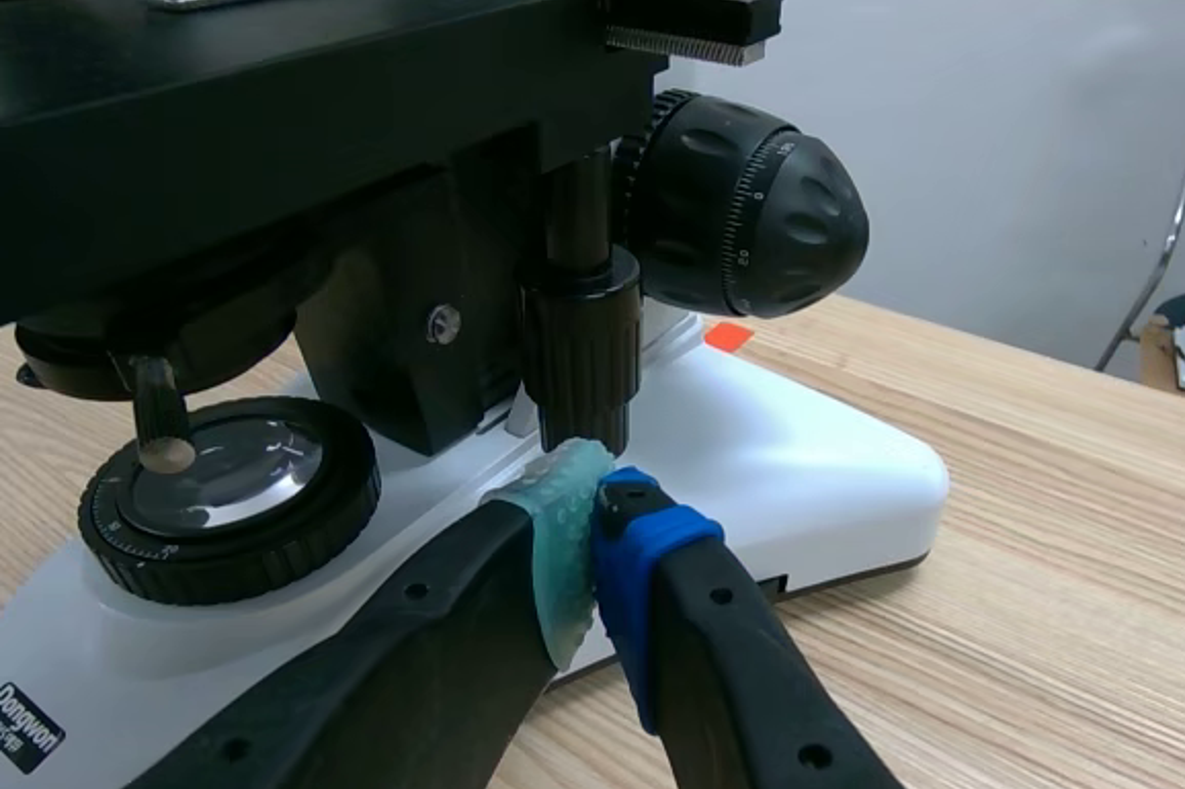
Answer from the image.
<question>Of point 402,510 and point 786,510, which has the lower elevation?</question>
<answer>point 786,510</answer>
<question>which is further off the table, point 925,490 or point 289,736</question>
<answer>point 289,736</answer>
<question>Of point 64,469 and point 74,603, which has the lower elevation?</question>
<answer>point 64,469</answer>
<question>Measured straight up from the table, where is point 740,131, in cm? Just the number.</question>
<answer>14.8</answer>
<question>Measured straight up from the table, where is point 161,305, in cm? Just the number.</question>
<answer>14.5</answer>
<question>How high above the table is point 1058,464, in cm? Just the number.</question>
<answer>0.0</answer>
